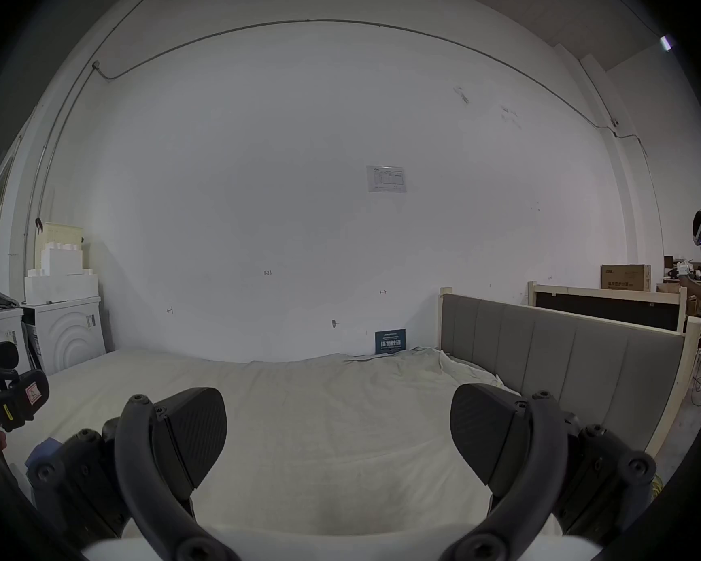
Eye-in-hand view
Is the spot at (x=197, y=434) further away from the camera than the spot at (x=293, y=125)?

No

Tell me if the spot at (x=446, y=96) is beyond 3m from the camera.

No

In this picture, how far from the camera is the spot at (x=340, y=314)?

Around 1.20m

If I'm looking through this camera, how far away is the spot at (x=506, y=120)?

Around 1.33m

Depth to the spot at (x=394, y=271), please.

Around 1.23m

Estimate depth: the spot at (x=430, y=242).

Around 1.25m

